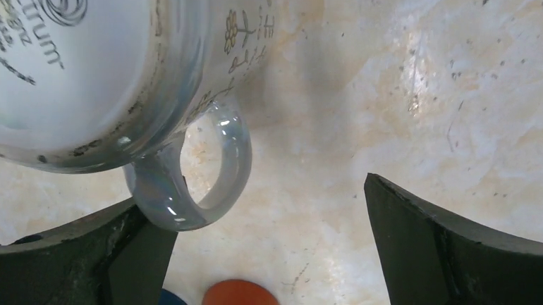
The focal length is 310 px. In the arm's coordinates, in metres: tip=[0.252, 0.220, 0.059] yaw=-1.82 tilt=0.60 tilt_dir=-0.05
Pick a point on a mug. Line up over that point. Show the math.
Mug: pixel (124, 46)
Where the gripper would land: (286, 150)
Gap right in the picture ≈ -0.018 m
Gap up in the picture ≈ 0.062 m
Picture right, in the arm's axes = (cos(yaw), sin(yaw)) = (cos(-1.82), sin(-1.82)) = (-0.247, -0.969)
Picture up, in the arm's axes = (-sin(yaw), cos(yaw)) = (0.969, -0.247)
Move = gap right × picture right + gap up × picture up = -0.018 × (-0.247, -0.969) + 0.062 × (0.969, -0.247) = (0.065, 0.002) m
Goal = tip + move = (0.252, 0.220) + (0.065, 0.002) = (0.317, 0.222) m
Distance to move = √(0.065² + 0.002²) = 0.065 m
Lined up before moving (within 0.02 m)? 0.065 ≥ 0.02, so no
